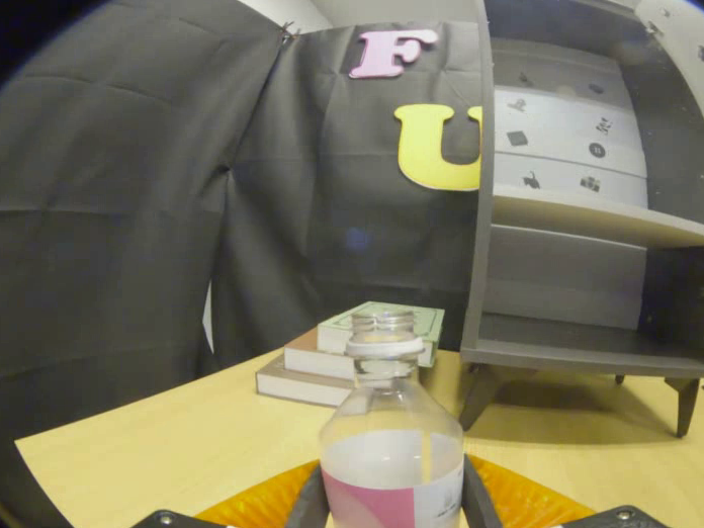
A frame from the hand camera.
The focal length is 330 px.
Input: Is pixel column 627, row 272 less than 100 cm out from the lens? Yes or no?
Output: Yes
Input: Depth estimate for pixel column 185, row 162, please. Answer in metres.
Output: 0.852 m.
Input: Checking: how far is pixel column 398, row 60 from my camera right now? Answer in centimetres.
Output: About 91.0 cm from the camera.
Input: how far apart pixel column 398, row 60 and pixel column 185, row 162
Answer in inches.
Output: Best guess: 30.9 in.
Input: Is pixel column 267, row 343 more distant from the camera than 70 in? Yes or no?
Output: No
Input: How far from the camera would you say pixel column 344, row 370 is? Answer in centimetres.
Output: It's about 47.8 cm away.
